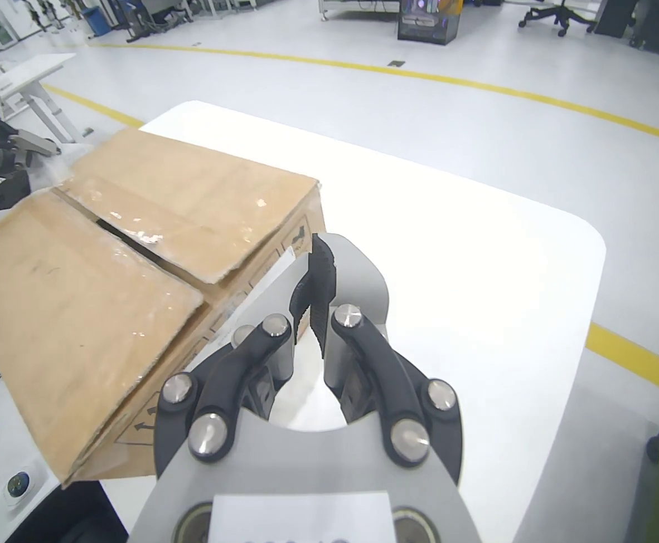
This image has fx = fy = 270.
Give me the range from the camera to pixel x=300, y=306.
10.9 centimeters
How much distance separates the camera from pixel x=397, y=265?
35.7 centimeters
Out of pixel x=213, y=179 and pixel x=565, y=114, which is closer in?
pixel x=213, y=179
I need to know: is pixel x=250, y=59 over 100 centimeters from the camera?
yes
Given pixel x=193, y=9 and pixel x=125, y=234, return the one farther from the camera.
pixel x=193, y=9
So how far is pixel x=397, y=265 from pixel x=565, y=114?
194.6 centimeters
